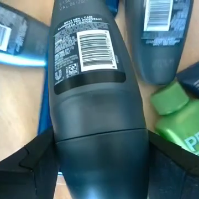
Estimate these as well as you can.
lateral correction for the small green plastic bottle at [194, 135]: right
the small green plastic bottle at [194, 135] depth (from camera): 11.6 cm
